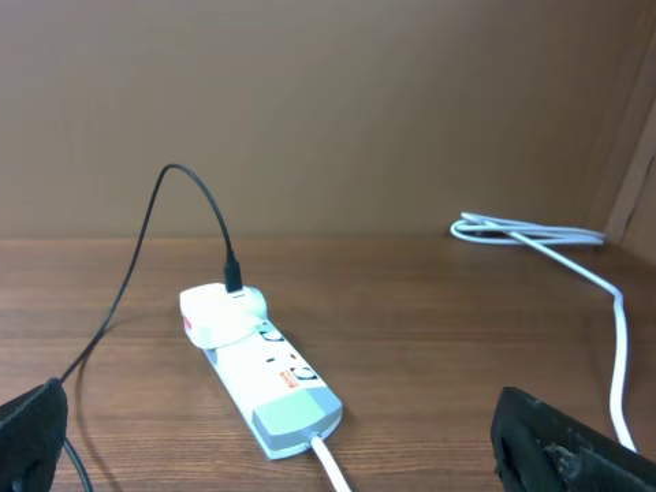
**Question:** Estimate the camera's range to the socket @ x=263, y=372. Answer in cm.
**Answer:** It's about 34.1 centimetres away.

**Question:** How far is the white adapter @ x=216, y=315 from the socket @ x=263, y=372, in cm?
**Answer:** It comes to 6.0 centimetres.

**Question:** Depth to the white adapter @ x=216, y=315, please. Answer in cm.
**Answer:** It's 35.4 centimetres away.

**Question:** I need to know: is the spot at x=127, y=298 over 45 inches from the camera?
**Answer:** No.

